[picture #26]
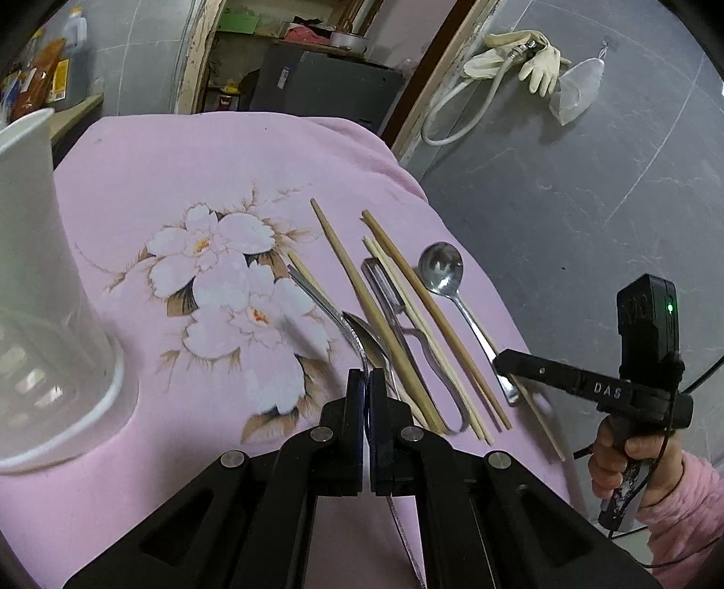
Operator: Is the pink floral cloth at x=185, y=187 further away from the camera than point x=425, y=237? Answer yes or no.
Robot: No.
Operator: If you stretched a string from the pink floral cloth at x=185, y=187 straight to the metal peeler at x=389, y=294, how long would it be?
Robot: Straight-line distance, the pink floral cloth at x=185, y=187 to the metal peeler at x=389, y=294: 207 millimetres.
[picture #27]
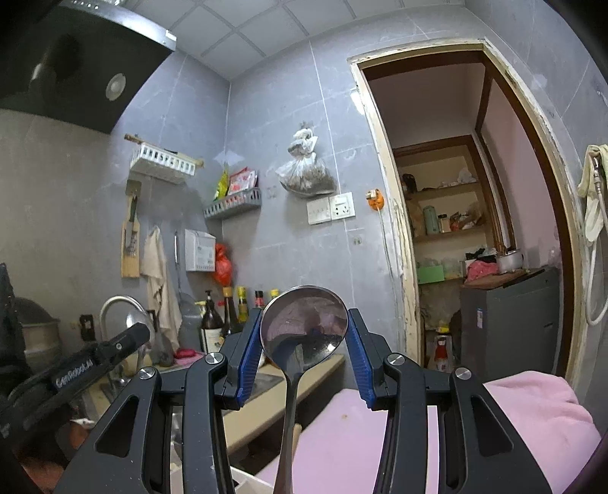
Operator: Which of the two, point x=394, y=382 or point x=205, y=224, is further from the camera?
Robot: Of point x=394, y=382 and point x=205, y=224, the more remote from the camera is point x=205, y=224.
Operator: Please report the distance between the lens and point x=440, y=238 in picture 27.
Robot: Point x=440, y=238 in picture 27 lies at roughly 1752 millimetres from the camera.
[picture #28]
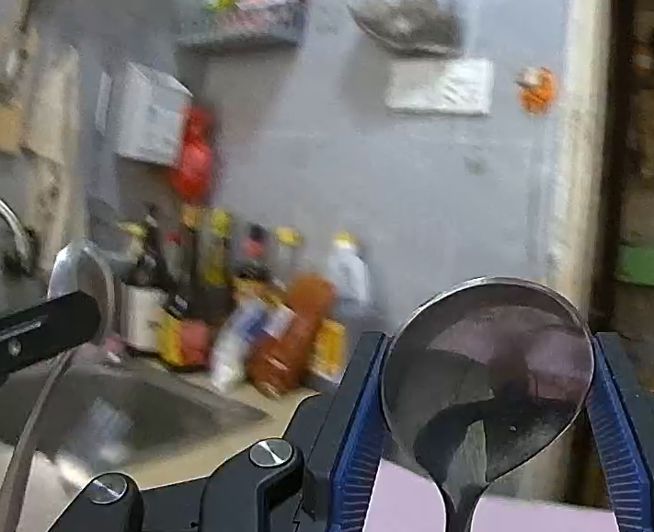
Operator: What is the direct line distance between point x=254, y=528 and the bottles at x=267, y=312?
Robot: The 3D distance between point x=254, y=528 and the bottles at x=267, y=312 comes to 834 millimetres.
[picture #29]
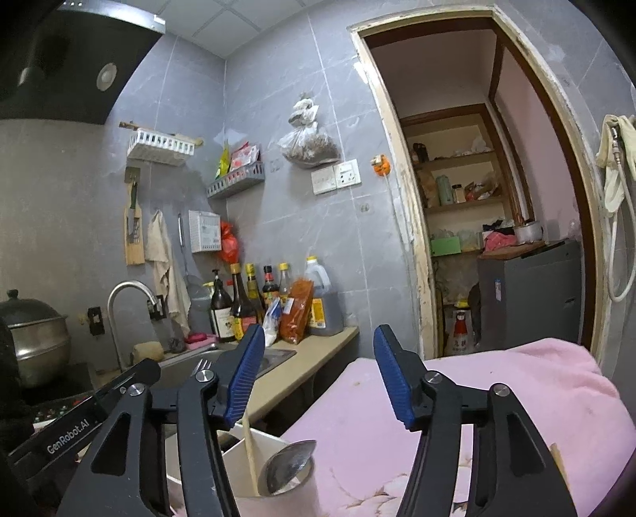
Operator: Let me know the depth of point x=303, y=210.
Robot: Point x=303, y=210 appears at a camera distance of 858 millimetres.
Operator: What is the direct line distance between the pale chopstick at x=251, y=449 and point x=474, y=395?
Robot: Going straight from the pale chopstick at x=251, y=449 to point x=474, y=395 covers 150 millimetres.
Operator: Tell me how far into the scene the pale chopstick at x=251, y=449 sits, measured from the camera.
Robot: Looking through the camera, the pale chopstick at x=251, y=449 is about 133 millimetres away.
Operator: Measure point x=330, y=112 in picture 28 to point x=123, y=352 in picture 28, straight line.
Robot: The estimated distance from point x=123, y=352 in picture 28 to point x=330, y=112 in picture 28 is 565 millimetres.
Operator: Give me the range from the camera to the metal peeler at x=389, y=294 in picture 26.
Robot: From the lens, the metal peeler at x=389, y=294 in picture 26 is about 223 millimetres away.
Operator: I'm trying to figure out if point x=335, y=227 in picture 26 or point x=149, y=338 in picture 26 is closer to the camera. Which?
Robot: Point x=335, y=227 in picture 26 and point x=149, y=338 in picture 26 differ in depth, and the closer of them is point x=149, y=338 in picture 26.
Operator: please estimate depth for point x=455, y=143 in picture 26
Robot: The estimated depth of point x=455, y=143 in picture 26 from the camera is 854 millimetres.
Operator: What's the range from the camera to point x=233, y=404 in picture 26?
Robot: Measured from the camera, point x=233, y=404 in picture 26 is 124 millimetres away.
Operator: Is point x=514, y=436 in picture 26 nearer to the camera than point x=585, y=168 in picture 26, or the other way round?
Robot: Comparing how far point x=585, y=168 in picture 26 and point x=514, y=436 in picture 26 are from the camera, the nearer is point x=514, y=436 in picture 26.
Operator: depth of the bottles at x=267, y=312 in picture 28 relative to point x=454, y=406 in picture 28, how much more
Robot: Relative to the camera, the bottles at x=267, y=312 in picture 28 is deeper than point x=454, y=406 in picture 28 by 790 millimetres.
